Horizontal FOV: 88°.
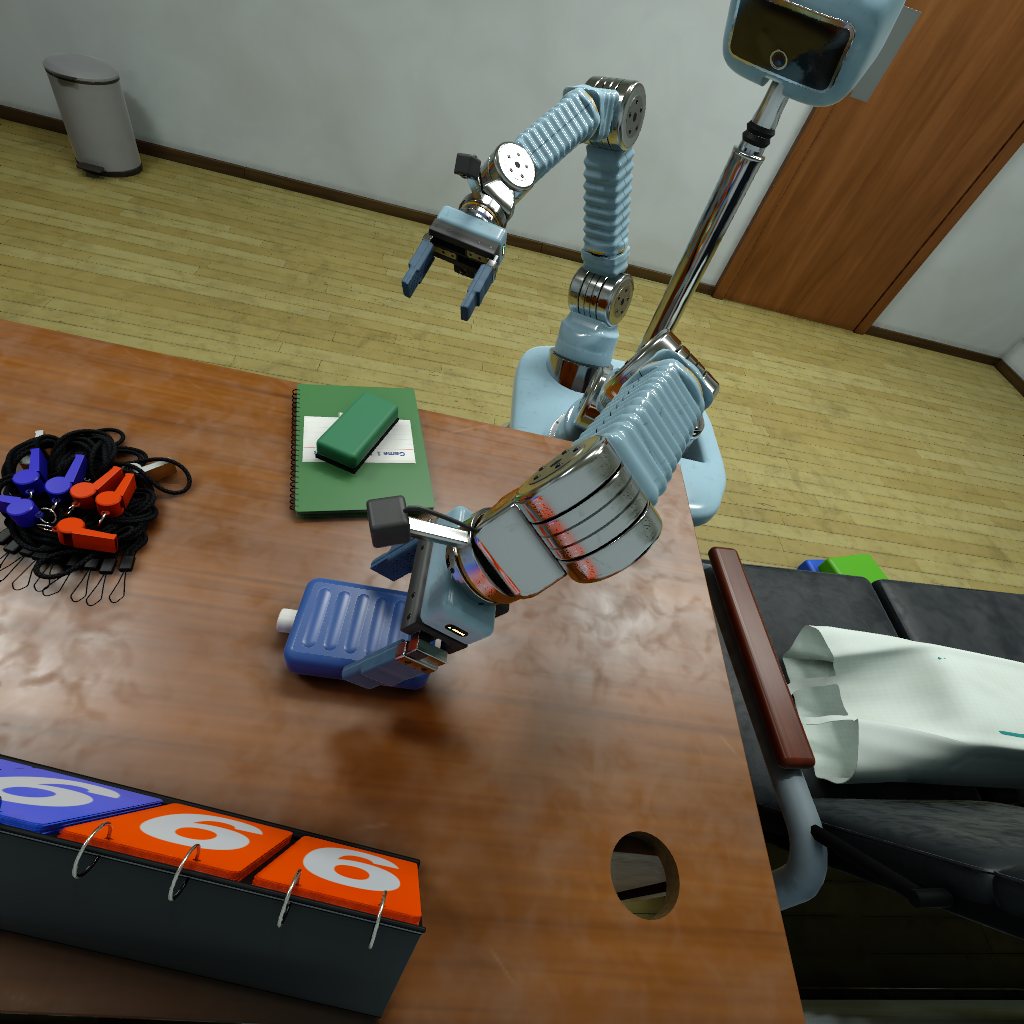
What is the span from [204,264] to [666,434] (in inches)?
92.59

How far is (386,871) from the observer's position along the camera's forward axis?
0.332 m

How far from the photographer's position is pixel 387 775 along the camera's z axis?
0.432 meters

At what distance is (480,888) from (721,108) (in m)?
3.056

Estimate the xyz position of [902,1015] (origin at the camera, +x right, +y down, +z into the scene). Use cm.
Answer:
(54.0, 69.6, 73.3)

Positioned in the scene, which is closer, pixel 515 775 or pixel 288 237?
pixel 515 775

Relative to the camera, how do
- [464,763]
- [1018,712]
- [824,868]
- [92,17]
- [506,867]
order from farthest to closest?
[92,17]
[1018,712]
[824,868]
[464,763]
[506,867]

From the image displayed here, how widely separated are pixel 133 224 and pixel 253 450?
7.447ft

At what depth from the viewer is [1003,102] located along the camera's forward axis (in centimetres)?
233.9

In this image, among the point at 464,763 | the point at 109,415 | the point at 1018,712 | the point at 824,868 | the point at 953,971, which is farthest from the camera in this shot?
the point at 953,971

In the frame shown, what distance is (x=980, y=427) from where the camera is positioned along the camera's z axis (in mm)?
2795

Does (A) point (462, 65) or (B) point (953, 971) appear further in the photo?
(A) point (462, 65)

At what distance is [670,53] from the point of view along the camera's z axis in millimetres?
2248

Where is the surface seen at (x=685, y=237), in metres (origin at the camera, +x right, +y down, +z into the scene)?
(0.924, -1.462, 2.821)

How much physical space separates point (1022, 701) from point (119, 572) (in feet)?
4.194

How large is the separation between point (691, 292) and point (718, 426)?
1377 millimetres

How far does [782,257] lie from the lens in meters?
2.866

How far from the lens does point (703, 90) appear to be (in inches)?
92.24

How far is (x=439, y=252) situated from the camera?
743mm

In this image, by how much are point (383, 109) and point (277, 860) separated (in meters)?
2.964

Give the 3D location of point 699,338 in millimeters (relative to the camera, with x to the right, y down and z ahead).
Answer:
(950, -879, 2686)

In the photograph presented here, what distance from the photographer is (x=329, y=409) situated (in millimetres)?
663

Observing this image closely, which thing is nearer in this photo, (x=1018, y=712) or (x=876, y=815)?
(x=876, y=815)
